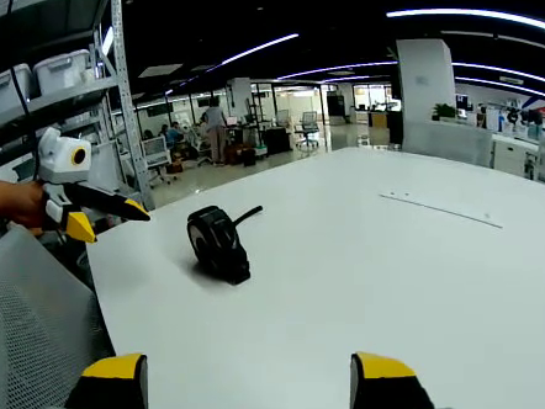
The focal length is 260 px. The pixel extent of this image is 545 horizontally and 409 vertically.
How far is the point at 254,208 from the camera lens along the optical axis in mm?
527

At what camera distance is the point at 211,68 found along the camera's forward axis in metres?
5.219

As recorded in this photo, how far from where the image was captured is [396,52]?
162.64 inches

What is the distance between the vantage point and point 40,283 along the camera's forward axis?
202 mm

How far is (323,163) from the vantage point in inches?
36.33

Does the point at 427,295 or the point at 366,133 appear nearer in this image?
the point at 427,295

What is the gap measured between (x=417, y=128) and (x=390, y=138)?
4433mm

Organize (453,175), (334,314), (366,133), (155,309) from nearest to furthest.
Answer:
1. (334,314)
2. (155,309)
3. (453,175)
4. (366,133)

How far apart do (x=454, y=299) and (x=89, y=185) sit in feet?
1.685

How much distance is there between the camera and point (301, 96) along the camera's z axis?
5527 mm

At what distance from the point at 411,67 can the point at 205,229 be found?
5357 millimetres

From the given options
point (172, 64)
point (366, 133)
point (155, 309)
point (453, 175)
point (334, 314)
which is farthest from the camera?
point (366, 133)

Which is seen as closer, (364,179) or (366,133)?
(364,179)

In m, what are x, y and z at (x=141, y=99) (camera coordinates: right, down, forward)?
(-2.841, -2.443, 4.961)

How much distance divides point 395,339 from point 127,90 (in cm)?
117.0

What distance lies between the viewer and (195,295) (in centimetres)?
30.2

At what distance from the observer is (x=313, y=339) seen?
219mm

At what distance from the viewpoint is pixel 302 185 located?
2.259 ft

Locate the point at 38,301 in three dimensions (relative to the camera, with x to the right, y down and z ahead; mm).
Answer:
(-249, 96, 180)

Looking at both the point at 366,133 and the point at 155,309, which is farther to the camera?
the point at 366,133

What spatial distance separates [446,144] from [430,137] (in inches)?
3.36

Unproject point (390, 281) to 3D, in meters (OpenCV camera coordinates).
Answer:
(0.144, 0.089, 0.282)

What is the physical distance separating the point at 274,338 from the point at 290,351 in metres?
0.024
